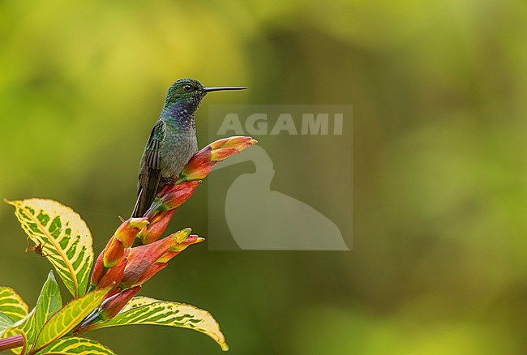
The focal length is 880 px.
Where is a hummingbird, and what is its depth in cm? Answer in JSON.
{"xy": [170, 139], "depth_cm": 65.1}
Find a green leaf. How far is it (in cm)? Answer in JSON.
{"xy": [166, 318], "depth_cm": 53.8}
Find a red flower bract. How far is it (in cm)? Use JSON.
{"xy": [146, 233], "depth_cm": 53.4}
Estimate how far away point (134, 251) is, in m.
0.523
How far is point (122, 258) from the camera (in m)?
0.509
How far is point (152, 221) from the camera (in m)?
0.546
